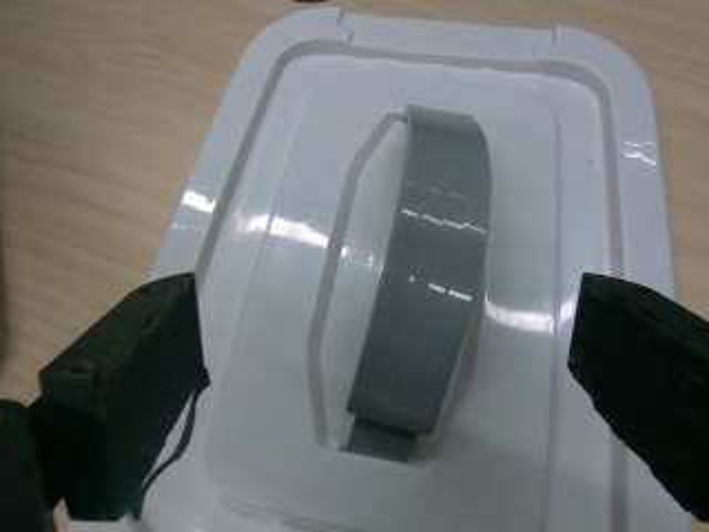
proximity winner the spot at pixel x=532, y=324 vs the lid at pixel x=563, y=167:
spot at pixel x=532, y=324
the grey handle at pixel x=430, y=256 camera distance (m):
0.127
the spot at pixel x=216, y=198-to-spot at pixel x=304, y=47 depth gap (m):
0.036
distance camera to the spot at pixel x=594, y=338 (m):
0.089
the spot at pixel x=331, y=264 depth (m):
0.176
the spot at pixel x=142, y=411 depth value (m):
0.071
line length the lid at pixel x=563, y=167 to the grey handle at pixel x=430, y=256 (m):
0.095
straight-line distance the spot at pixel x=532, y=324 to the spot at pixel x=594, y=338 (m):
0.076
